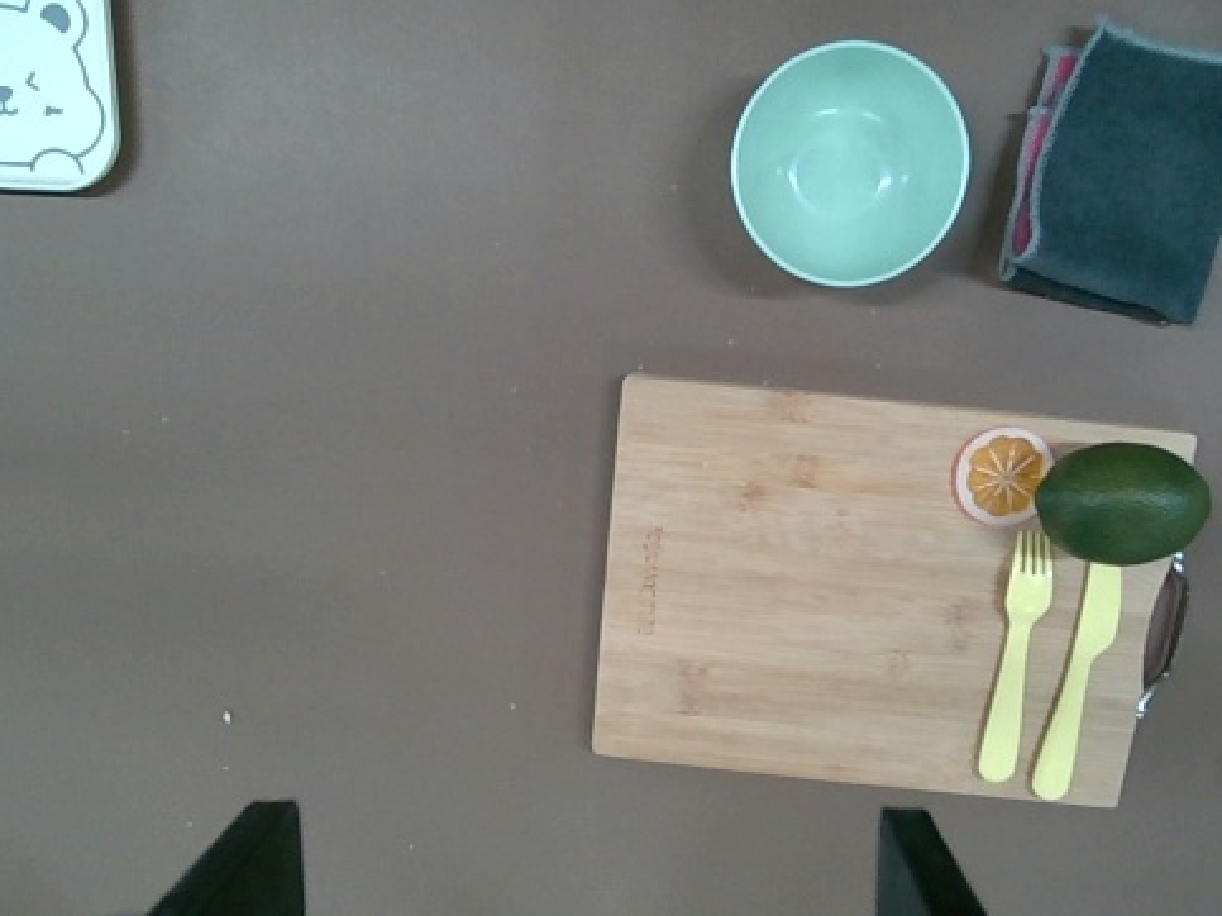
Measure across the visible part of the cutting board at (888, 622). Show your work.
Actual size ≈ 23.7 cm
Edge pixels: (872, 783), (910, 402)
Apparent size = sqrt((910 - 872)^2 + (783 - 402)^2) = 383 px
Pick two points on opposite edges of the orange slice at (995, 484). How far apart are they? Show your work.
Actual size ≈ 5.6 cm
Edge pixels: (982, 520), (1017, 427)
Apparent size = sqrt((1017 - 982)^2 + (520 - 427)^2) = 99 px
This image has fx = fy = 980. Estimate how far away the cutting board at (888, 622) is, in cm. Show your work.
Distance = focal length * actual size / apparent size = 980 * 23.7 / 383 = 60.6 cm
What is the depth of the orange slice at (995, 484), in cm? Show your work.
Distance = focal length * actual size / apparent size = 980 * 5.6 / 99 = 55.4 cm
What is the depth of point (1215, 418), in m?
0.562
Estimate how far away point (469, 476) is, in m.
0.594
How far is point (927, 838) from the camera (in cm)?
13.6
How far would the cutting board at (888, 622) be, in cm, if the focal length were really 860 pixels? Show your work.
Distance = focal length * actual size / apparent size = 860 * 23.7 / 383 = 53.2 cm
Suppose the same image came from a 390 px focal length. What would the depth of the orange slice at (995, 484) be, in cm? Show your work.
Distance = focal length * actual size / apparent size = 390 * 5.6 / 99 = 22.1 cm
